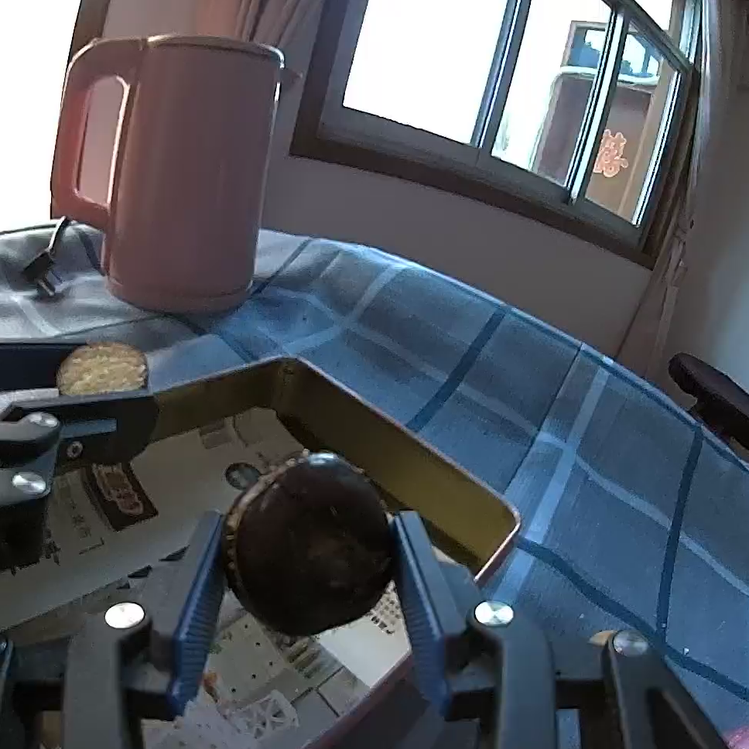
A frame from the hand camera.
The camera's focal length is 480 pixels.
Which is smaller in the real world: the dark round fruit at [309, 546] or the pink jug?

dark round fruit

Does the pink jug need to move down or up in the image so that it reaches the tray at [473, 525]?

down

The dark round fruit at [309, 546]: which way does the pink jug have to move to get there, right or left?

right

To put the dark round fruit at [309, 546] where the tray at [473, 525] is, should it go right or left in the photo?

right

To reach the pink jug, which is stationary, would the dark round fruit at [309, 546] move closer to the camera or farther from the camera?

farther

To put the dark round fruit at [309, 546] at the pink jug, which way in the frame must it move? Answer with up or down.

up

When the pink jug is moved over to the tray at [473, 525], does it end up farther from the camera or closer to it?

closer

